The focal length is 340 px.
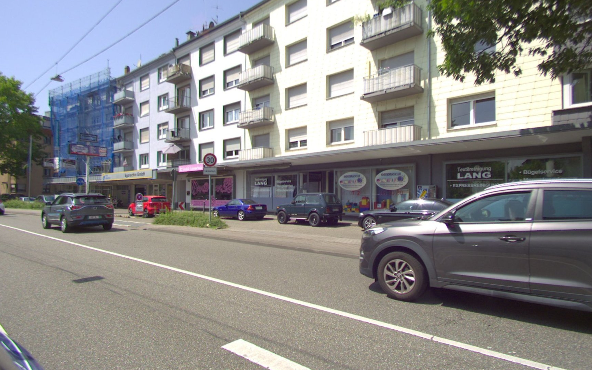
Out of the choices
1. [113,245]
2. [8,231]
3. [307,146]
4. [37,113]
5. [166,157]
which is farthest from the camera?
[37,113]

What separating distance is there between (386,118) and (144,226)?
13.9 meters

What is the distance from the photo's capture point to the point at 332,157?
61.4ft

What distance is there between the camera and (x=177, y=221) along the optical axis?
53.7 ft

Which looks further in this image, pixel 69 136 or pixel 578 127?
pixel 69 136

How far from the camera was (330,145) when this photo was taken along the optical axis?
21.0 m

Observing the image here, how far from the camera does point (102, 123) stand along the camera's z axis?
41802 mm

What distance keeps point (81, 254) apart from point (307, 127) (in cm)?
1554

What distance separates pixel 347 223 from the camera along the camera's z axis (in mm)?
18298

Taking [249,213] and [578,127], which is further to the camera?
[249,213]

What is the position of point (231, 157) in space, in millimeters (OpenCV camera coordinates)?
(-5236, -2208, 27847)

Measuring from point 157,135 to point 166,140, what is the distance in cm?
191

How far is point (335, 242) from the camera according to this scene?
11.1 meters

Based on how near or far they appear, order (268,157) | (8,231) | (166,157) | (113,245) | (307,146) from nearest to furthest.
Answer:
1. (113,245)
2. (8,231)
3. (307,146)
4. (268,157)
5. (166,157)

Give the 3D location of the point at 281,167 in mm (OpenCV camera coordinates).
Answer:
(-957, -1061, 21777)

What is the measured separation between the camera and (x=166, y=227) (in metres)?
16.4

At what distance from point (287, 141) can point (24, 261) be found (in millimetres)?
17433

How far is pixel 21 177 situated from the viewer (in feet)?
176

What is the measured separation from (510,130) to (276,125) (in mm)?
14872

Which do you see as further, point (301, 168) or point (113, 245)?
point (301, 168)

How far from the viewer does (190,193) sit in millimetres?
31016

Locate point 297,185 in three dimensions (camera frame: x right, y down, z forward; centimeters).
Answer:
(11, 2, 2768)

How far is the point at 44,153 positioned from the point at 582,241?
73.2 meters
